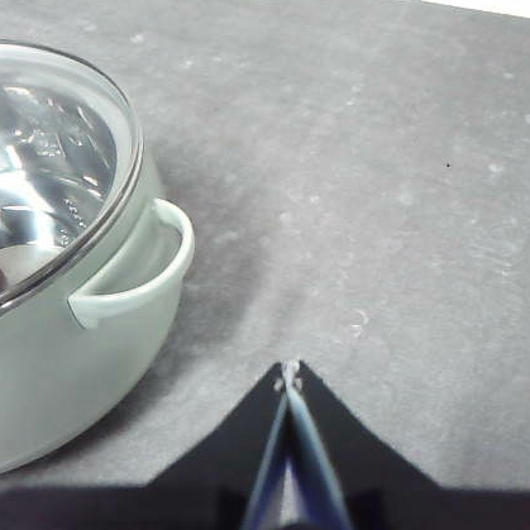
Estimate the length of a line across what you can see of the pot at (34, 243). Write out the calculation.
True span ~ 24.2 cm
Endpoints: (34, 46), (34, 458)
Apparent span = 458 - 46 = 412 px
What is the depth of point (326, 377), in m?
0.362
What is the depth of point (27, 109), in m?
0.371
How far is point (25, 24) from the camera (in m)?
0.661
